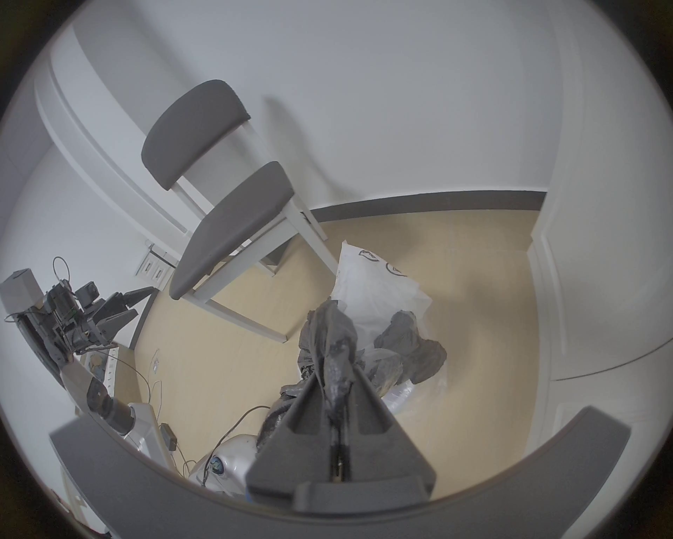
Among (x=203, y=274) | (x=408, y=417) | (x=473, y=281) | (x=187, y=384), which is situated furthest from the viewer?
(x=187, y=384)

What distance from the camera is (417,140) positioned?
1.541 ft

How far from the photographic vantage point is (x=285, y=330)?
27.20 inches

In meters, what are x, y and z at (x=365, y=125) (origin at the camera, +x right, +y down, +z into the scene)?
(0.095, -0.460, 0.482)

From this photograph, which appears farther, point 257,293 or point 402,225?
point 257,293

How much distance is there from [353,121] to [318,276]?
590 mm

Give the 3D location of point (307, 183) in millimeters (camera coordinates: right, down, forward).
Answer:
(-128, -390, 771)

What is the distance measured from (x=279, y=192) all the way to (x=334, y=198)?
21.17 inches

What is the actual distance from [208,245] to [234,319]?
0.24m

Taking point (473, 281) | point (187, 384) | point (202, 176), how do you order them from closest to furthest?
point (473, 281) < point (202, 176) < point (187, 384)

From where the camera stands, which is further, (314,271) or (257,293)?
(257,293)

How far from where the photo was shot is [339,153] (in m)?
0.60

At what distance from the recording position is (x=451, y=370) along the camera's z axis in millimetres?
385

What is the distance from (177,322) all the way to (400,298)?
1.78 metres

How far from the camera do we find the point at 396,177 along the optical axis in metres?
0.62

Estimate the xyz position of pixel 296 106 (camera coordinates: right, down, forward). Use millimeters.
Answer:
(-131, -544, 473)

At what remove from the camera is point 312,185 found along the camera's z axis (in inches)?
30.33

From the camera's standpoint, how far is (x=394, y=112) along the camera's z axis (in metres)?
0.42

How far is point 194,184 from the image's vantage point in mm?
545

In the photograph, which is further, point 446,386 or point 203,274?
point 446,386

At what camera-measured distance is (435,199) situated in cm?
62.7

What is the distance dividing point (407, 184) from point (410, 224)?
0.518 feet

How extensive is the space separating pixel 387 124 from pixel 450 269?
0.50 m
